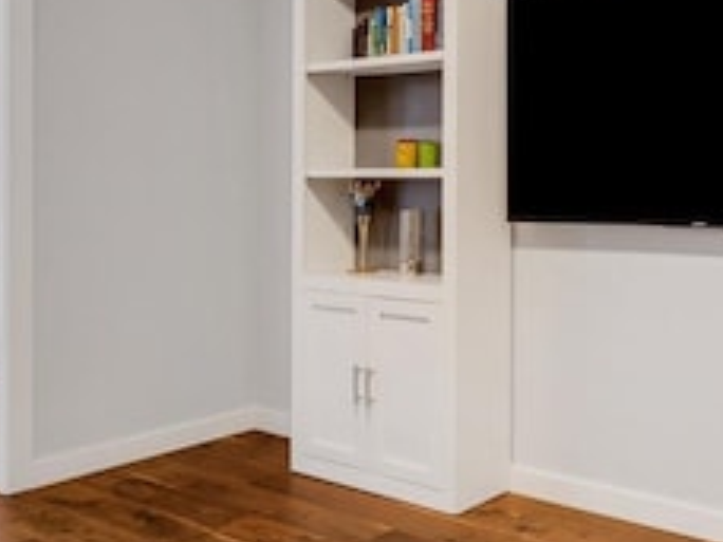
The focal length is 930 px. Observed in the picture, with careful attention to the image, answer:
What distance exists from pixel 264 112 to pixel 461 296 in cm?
167

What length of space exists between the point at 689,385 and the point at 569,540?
0.64 metres

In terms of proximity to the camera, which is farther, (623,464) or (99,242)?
(99,242)

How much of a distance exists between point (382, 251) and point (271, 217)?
765 millimetres

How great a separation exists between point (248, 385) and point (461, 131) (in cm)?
189

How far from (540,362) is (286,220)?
1.55 meters

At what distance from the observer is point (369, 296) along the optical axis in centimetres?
363

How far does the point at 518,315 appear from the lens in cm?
351

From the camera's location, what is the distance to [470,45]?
3.29 metres

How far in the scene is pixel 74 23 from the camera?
12.7ft

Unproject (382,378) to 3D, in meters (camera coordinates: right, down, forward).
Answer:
(0.10, 0.39, 3.59)

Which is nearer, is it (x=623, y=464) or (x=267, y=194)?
(x=623, y=464)

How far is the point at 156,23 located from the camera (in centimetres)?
413

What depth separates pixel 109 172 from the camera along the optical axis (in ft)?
13.3

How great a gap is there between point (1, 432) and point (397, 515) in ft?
5.04

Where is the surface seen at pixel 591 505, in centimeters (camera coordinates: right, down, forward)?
(83, 82, 331)

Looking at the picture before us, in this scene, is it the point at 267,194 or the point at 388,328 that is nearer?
the point at 388,328

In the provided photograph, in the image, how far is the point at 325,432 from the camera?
382 centimetres

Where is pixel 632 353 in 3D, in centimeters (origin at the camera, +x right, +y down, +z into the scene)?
(95, 28, 317)

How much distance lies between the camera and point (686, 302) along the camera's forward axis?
3002 millimetres

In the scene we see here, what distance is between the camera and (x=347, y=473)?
148 inches
